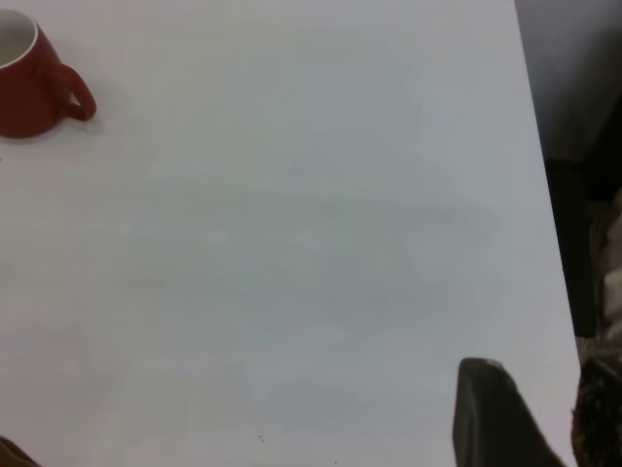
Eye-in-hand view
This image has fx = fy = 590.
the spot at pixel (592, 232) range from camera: 89.2 centimeters
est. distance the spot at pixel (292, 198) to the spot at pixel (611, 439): 42.8 centimeters
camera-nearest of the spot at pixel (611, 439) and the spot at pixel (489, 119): the spot at pixel (611, 439)
